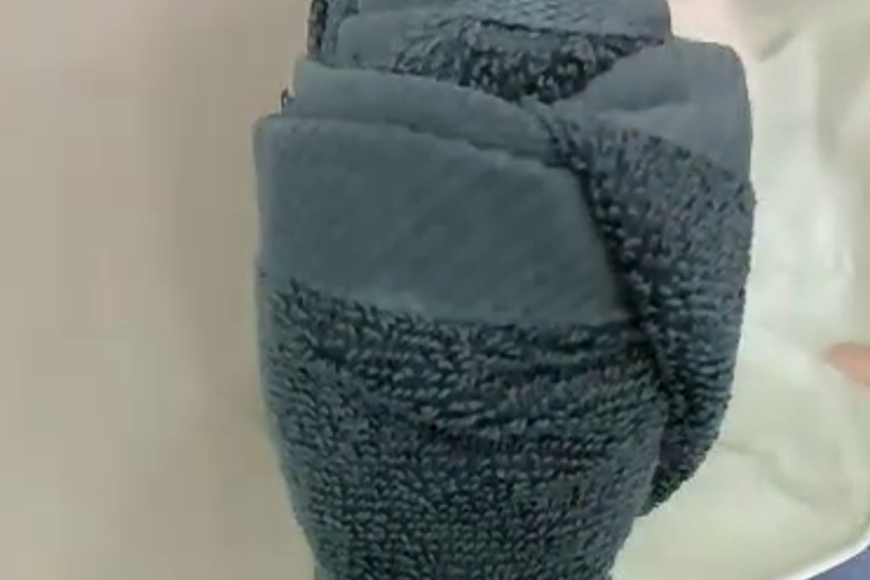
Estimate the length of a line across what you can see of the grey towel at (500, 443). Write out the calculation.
Actual size ≈ 5.7 cm
Edge pixels: (277, 447), (713, 441)
Size in the image = √((713 − 277)² + (447 − 441)²) = 436 px
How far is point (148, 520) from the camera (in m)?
0.38
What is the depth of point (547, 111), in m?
0.09
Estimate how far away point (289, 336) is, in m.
0.10
